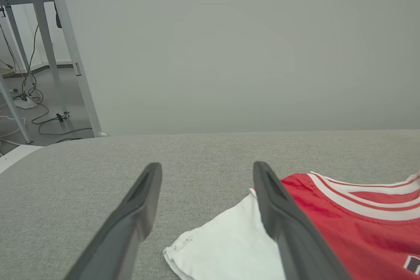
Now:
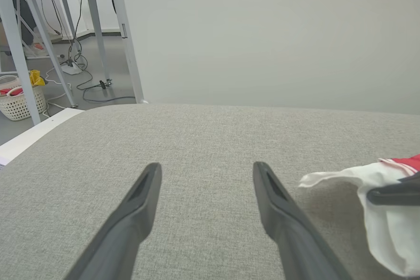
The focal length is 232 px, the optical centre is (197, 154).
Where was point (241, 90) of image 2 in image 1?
[193, 118]
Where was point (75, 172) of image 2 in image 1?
[30, 210]
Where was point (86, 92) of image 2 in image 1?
[42, 126]
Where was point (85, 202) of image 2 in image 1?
[40, 237]
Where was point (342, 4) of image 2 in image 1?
[267, 43]
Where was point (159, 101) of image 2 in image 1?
[117, 132]
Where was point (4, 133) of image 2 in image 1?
out of view
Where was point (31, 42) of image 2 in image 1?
out of view
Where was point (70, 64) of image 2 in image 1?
[24, 98]
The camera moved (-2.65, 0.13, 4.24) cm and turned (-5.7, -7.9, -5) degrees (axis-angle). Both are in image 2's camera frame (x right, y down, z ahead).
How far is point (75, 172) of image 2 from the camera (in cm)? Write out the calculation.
In image 1: (30, 210)
Lens distortion: small
With the camera's turn undone = (30, 210) rotated by (5.7, 7.9, 5) degrees = (74, 171)
Disparity in x = 74 - 75 = -1 px, too small to triangulate
Depth ~ 27.5 cm
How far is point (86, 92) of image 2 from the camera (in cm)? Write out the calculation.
In image 1: (42, 126)
Lens distortion: small
With the camera's turn undone = (42, 126) rotated by (5.7, 7.9, 5) degrees = (86, 94)
Disparity in y = 94 - 92 = 2 px, too small to triangulate
Depth ~ 146.8 cm
